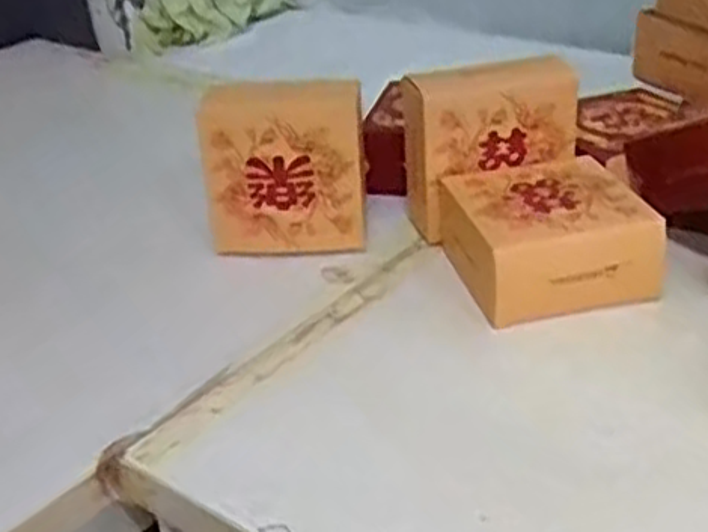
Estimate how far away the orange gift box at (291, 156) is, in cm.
61.7
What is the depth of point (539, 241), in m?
0.541
